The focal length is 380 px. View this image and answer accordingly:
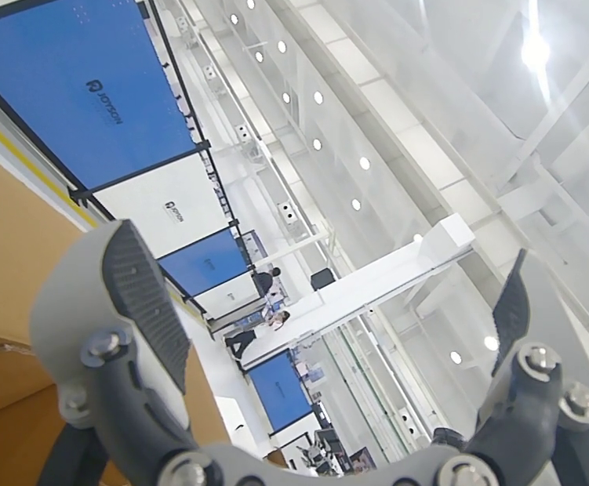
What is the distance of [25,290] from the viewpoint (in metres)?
0.340

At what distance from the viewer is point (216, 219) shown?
4.055 metres

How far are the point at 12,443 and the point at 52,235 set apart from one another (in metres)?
0.264

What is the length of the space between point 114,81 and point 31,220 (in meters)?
2.395

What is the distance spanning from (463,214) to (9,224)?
563.5 cm

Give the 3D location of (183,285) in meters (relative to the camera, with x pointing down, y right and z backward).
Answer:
(0.541, -1.393, -4.871)

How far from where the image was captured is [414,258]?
583.7 cm

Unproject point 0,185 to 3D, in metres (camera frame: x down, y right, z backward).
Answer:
(-0.045, -0.228, -0.298)

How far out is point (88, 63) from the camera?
7.161ft

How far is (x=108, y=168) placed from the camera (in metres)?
2.892

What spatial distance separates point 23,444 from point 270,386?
628.3cm

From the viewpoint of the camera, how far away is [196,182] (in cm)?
343.0

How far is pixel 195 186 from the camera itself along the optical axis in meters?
3.476

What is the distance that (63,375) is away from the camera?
0.277 ft

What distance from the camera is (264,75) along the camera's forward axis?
8219mm

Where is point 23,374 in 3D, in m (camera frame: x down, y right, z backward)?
(0.131, -0.271, -0.387)
